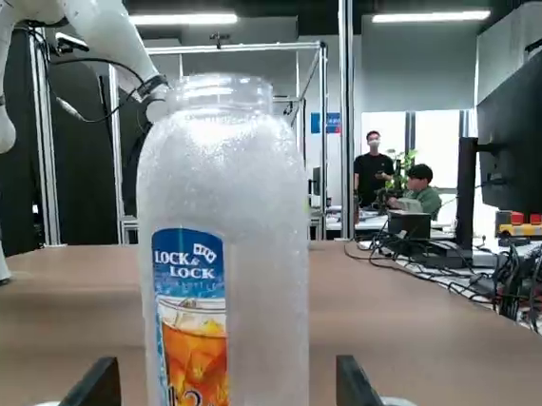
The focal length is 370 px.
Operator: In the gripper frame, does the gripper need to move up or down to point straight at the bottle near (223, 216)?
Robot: Up.
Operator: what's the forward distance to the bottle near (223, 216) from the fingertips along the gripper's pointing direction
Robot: 12 mm.
